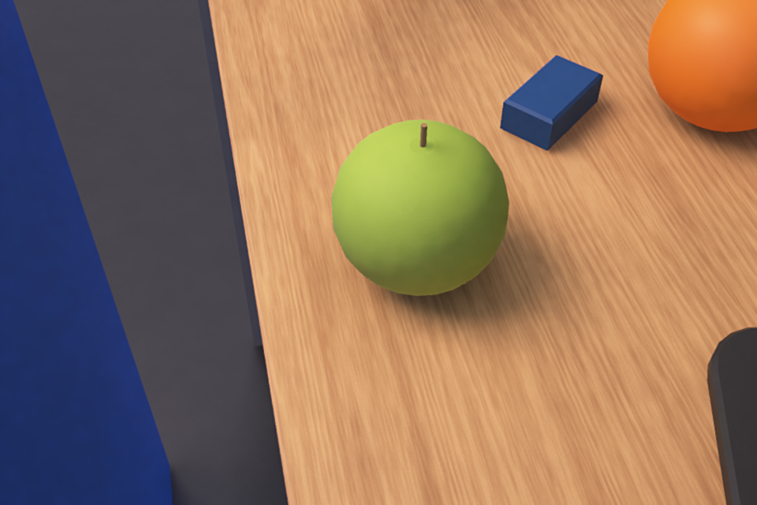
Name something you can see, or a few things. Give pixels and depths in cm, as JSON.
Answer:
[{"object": "block", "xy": [550, 102], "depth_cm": 44.3}]

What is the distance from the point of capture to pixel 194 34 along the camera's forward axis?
198.2cm

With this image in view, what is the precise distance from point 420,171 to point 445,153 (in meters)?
0.014

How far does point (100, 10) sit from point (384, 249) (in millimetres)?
1899

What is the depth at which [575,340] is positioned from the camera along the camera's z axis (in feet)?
1.208

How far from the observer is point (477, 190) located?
343mm

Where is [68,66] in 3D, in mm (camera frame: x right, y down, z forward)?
(-658, -395, 1899)

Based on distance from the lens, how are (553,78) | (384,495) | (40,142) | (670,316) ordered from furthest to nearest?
(40,142) > (553,78) > (670,316) > (384,495)

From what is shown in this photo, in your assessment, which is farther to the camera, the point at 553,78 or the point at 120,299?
the point at 120,299

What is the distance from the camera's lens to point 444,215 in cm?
33.7

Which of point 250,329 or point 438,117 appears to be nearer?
point 438,117

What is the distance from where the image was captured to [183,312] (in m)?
1.451

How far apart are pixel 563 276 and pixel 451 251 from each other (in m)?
0.073

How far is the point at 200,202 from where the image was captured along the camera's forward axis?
63.90 inches

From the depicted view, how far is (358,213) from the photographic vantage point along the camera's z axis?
13.61 inches

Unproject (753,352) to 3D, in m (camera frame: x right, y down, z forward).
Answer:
(0.148, 0.039, 0.352)

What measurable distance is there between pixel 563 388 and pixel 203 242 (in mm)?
1263

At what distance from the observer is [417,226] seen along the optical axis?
337 millimetres
